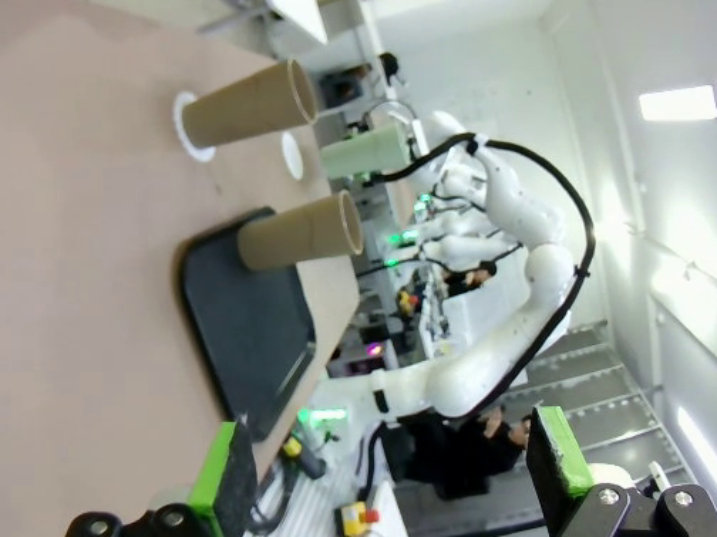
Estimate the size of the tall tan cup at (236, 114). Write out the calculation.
True size ≈ 17.5 cm
Opposite edges: (185, 133), (312, 87)
Size in pixels = √((312 - 185)² + (133 - 87)²) = 135 px
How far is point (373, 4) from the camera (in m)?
3.71
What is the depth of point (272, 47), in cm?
393.6
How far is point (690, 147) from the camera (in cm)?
263.1
